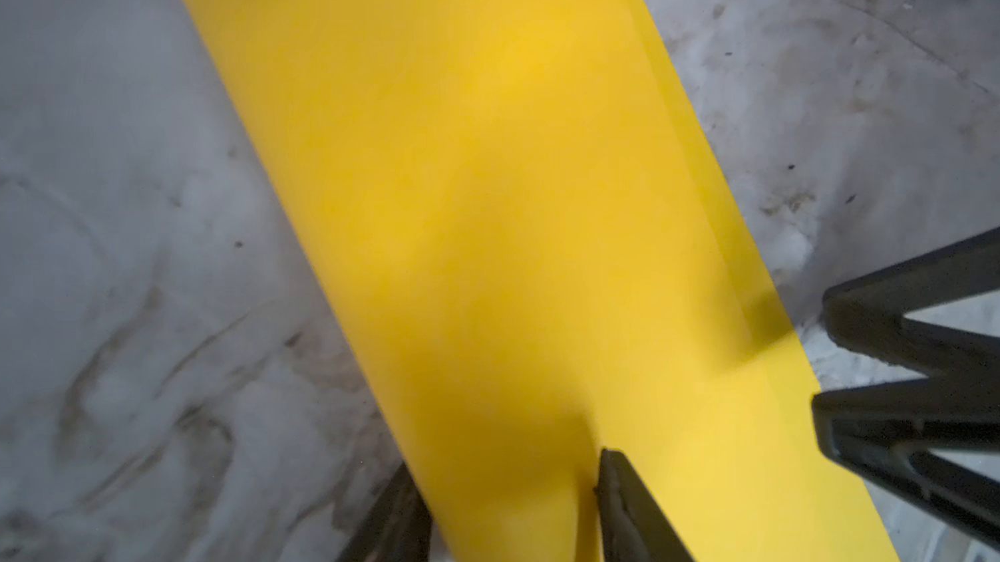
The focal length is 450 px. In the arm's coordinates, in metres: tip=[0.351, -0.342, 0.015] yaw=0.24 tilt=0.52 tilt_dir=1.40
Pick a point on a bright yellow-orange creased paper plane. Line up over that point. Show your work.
Bright yellow-orange creased paper plane: at (454, 85)
Spot straight below the gripper: (510, 486)
Gap right in the picture ≈ -0.012 m
Gap up in the picture ≈ 0.078 m
Picture right, in the arm's axes = (cos(yaw), sin(yaw)) = (cos(0.24), sin(0.24)) = (0.971, 0.238)
Picture up, in the arm's axes = (-sin(yaw), cos(yaw)) = (-0.238, 0.971)
Move = gap right * picture right + gap up * picture up = -0.012 * (0.971, 0.238) + 0.078 * (-0.238, 0.971) = (-0.030, 0.073) m
Goal = tip + move = (0.351, -0.342) + (-0.030, 0.073) = (0.321, -0.269) m
Distance to move = sqrt((-0.030)^2 + 0.073^2) = 0.079 m
Lined up before moving (within 0.02 m)? 0.079 >= 0.02, so no
